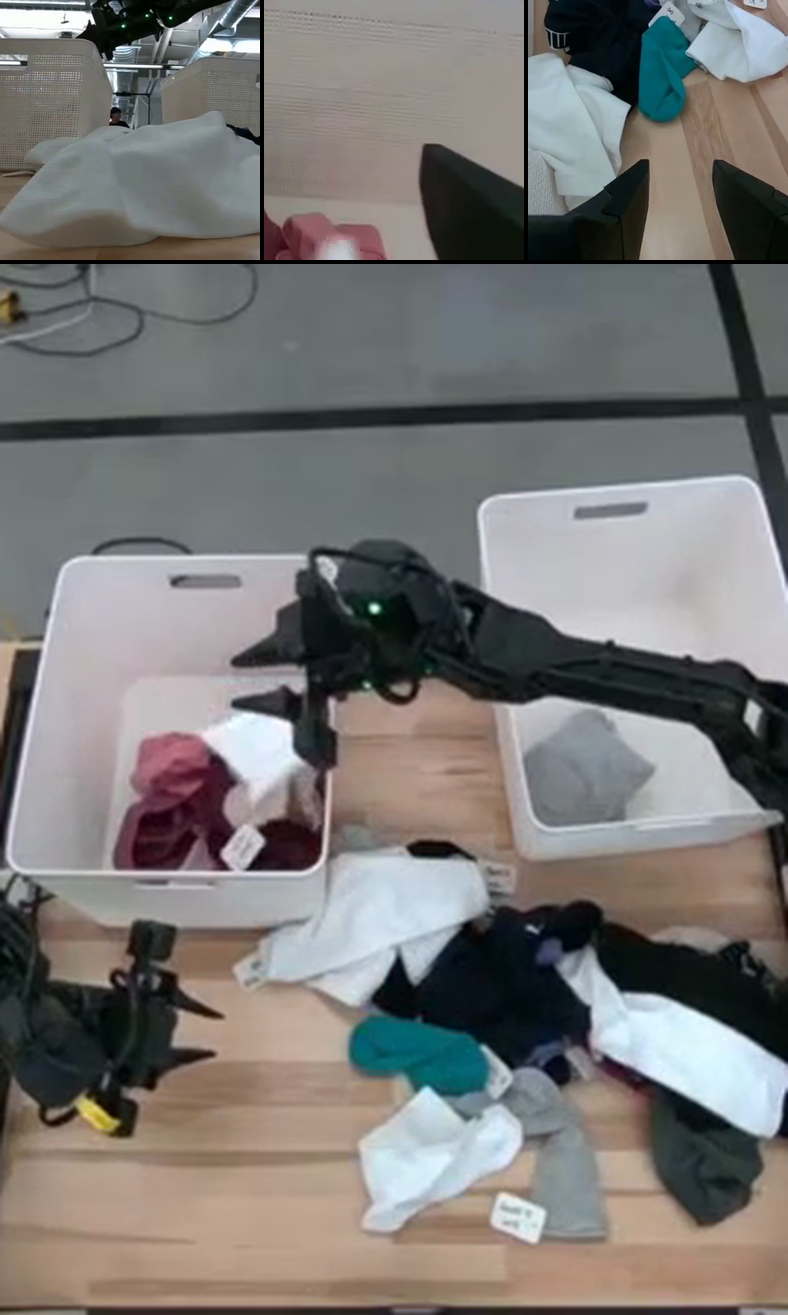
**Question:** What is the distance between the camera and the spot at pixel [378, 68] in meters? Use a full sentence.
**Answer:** The spot at pixel [378, 68] has a depth from the camera of 0.334 m.

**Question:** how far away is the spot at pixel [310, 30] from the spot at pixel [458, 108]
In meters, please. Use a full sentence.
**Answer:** Taking depth into account, the spot at pixel [458, 108] and the spot at pixel [310, 30] are 0.131 m apart.

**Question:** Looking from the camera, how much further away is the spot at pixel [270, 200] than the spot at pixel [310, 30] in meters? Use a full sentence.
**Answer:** The range offset of the spot at pixel [270, 200] beyond the spot at pixel [310, 30] is 0.100 m.

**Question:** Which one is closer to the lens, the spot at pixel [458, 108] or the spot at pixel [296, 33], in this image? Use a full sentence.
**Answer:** In the comparison between the spot at pixel [458, 108] and the spot at pixel [296, 33], the closer to the camera is the spot at pixel [296, 33].

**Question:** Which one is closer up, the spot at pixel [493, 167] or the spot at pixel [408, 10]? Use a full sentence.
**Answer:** Between the spot at pixel [493, 167] and the spot at pixel [408, 10], the one more in the foreground is the spot at pixel [408, 10].

